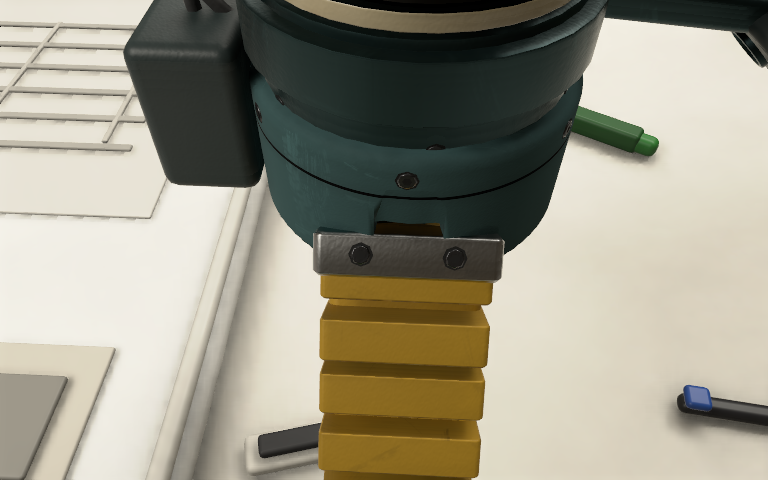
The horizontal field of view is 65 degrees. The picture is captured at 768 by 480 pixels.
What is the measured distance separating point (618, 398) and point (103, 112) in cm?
37.4

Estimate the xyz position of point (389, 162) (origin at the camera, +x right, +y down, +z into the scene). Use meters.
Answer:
(0.001, -0.013, 0.105)

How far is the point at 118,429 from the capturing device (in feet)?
0.887

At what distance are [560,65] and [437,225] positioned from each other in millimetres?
44

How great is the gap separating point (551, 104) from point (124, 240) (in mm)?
295

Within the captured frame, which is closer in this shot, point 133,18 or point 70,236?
point 70,236

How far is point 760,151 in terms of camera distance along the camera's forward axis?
1.398ft

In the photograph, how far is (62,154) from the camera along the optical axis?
391 millimetres

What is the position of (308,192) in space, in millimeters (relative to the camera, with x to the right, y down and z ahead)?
(-15, -9, 120)

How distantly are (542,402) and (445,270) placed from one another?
0.203 metres

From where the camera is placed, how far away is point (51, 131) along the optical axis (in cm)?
40.7

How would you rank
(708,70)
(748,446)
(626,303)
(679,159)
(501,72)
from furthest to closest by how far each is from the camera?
(708,70)
(679,159)
(626,303)
(748,446)
(501,72)

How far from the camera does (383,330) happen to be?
0.124 meters

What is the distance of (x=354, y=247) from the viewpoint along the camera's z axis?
0.120 m

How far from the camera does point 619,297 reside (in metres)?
0.341

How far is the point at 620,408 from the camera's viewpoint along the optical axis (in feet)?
0.971

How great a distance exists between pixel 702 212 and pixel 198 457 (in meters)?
0.329

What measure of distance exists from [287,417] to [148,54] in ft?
0.706

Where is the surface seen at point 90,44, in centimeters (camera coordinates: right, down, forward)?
(-23.1, -15.4, 47.6)

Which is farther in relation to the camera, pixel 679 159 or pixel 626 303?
pixel 679 159

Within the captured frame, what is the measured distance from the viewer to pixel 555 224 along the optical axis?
378 millimetres

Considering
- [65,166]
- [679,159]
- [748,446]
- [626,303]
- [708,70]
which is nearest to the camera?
[748,446]

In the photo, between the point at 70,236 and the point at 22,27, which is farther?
the point at 22,27
